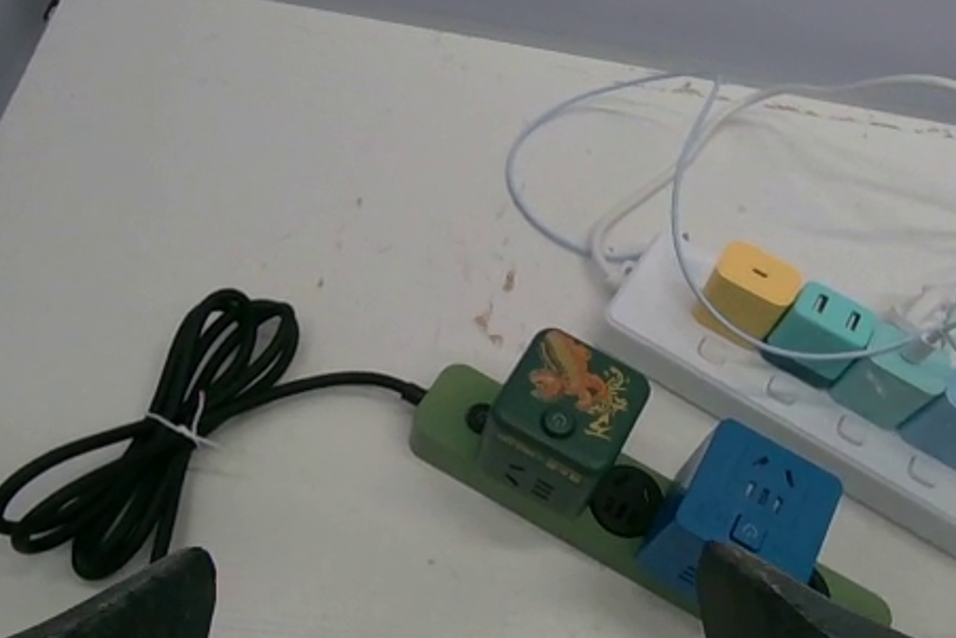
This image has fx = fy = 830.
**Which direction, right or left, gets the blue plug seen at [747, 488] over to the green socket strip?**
left

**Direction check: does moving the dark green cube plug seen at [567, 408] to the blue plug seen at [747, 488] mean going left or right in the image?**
right

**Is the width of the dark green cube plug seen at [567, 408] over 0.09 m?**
No

